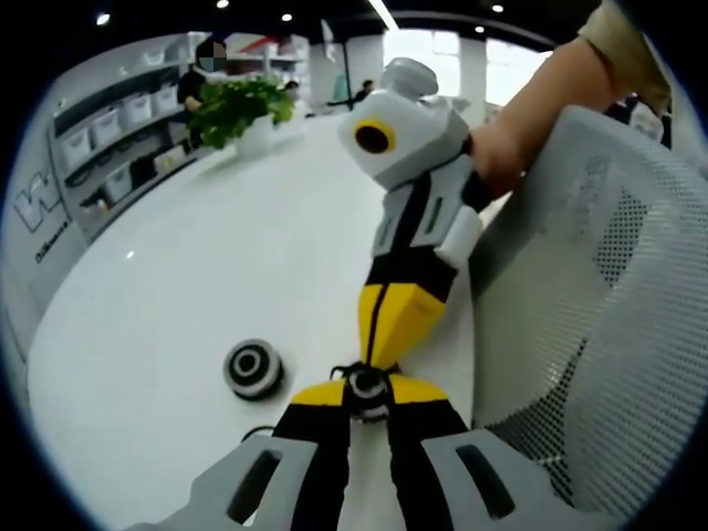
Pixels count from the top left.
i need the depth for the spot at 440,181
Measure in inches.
4.9 inches

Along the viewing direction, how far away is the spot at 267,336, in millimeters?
170 millimeters

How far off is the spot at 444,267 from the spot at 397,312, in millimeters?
32 millimeters

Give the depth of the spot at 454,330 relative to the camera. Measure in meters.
0.164 meters

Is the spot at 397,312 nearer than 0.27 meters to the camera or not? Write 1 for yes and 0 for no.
1

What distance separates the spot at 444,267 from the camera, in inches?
4.4 inches

